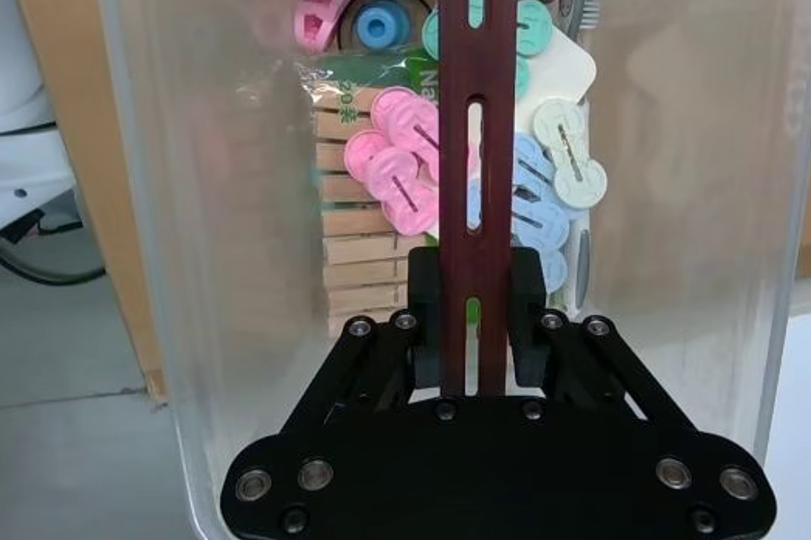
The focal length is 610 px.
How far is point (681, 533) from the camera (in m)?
0.10
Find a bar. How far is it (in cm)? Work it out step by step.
Pixel: (476, 64)
Endpoints: (439, 113), (514, 113)
Size in the image = 514 - 439 = 75 px
True size ~ 1.9 cm
Depth = focal length * true size / size in the image = 610 * 1.9 / 75 = 15.5 cm
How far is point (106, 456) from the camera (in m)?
1.02
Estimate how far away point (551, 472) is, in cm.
10.9
